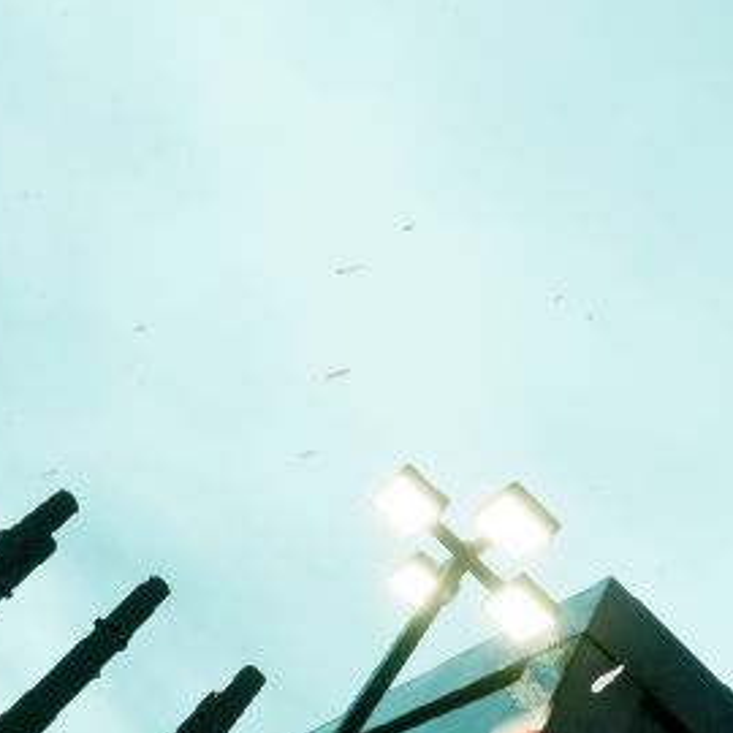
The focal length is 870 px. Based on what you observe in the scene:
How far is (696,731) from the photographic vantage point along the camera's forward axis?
31.6 feet

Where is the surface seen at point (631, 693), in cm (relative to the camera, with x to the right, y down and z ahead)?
(300, 375, 951)

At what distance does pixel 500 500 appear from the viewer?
9.03 metres

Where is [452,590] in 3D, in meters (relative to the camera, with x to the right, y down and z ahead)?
(0.93, 2.50, 9.30)

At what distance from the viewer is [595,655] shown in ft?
31.4

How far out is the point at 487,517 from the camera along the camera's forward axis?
923cm

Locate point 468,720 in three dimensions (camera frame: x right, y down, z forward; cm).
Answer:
(134, 467, 1078)

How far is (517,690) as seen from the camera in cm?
979

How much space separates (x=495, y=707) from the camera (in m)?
10.5

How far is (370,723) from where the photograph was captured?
13091mm

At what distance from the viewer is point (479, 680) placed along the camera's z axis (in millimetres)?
10951

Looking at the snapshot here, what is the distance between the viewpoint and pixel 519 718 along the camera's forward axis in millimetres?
9110
